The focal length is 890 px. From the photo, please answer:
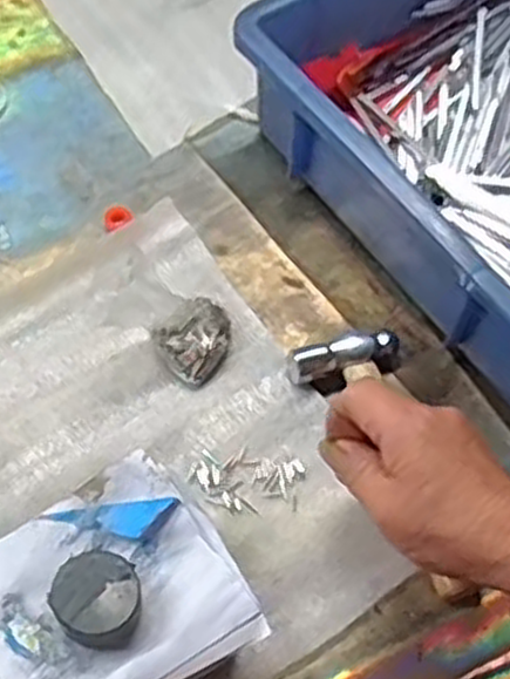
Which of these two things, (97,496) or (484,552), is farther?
(97,496)

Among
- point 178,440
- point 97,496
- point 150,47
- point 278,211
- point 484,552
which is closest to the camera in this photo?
point 484,552

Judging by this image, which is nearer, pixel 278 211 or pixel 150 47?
pixel 278 211

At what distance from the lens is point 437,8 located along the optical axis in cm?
62.5

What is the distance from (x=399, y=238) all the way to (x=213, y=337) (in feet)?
0.391

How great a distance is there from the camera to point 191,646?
1.230 feet

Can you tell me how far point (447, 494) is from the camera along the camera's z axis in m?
0.368

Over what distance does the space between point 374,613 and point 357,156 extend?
0.771 ft

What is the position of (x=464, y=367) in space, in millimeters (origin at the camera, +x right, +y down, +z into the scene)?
(115, 18, 507)

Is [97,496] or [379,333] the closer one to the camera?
[97,496]

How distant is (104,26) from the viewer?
0.636 m

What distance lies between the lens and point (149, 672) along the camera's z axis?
367 millimetres

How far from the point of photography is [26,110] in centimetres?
59.7

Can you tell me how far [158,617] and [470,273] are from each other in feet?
0.733

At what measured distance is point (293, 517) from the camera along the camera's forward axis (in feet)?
1.494

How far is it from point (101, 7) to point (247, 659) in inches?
17.92

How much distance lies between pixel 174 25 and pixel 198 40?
2.1 centimetres

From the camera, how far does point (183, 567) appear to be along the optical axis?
39.2 cm

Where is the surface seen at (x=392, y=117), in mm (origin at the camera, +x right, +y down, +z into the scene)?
(83, -133, 595)

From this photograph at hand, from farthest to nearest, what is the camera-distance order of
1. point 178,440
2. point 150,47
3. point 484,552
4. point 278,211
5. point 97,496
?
point 150,47, point 278,211, point 178,440, point 97,496, point 484,552

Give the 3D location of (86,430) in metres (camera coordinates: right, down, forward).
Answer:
(-0.090, 0.049, 0.466)

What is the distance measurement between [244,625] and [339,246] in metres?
0.254

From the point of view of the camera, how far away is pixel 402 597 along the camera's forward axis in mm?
434
